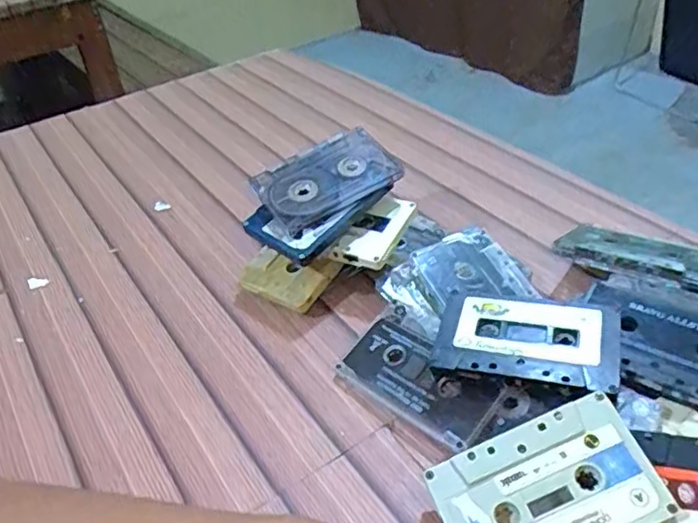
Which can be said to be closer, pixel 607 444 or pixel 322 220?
pixel 607 444

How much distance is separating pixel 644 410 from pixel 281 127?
0.716 meters

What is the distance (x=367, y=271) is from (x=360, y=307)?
0.027 meters

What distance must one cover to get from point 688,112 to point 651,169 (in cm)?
33.2

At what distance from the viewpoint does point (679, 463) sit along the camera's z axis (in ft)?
0.959

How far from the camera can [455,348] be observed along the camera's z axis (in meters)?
0.352

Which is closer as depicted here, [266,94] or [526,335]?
[526,335]

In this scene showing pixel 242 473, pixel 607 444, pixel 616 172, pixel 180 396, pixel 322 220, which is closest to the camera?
pixel 607 444

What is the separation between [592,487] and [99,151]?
65.5 centimetres

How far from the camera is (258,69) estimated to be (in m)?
0.844

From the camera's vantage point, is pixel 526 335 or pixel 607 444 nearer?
pixel 607 444

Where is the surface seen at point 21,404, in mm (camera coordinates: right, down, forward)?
(-212, 93, 396)

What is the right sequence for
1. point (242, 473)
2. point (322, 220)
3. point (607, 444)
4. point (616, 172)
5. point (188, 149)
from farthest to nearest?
point (616, 172)
point (188, 149)
point (322, 220)
point (242, 473)
point (607, 444)

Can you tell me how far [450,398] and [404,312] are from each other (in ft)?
0.229

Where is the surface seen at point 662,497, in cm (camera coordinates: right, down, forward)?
(14.2, 10.7, 27.7)

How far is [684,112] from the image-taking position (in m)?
2.143

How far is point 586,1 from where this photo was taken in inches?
84.67

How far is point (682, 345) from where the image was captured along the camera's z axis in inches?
13.43

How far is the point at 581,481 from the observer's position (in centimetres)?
28.9

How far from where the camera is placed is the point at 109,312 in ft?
1.494

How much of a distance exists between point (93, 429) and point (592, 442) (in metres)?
0.284

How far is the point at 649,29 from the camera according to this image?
7.929 feet

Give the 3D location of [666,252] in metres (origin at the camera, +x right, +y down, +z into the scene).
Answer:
(0.211, -0.006, 0.406)
